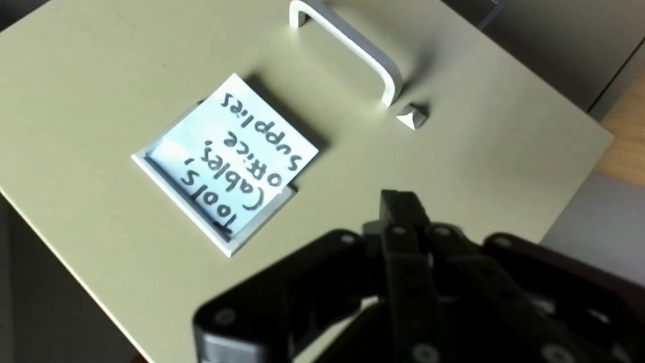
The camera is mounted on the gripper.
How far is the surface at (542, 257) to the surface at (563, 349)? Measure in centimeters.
4.7cm.
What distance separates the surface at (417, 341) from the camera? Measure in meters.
0.071m.
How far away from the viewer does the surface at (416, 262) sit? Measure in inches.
4.0in.
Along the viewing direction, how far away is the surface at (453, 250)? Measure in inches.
4.5in.
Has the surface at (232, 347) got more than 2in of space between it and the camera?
Yes.
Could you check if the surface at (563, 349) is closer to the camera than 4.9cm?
No.
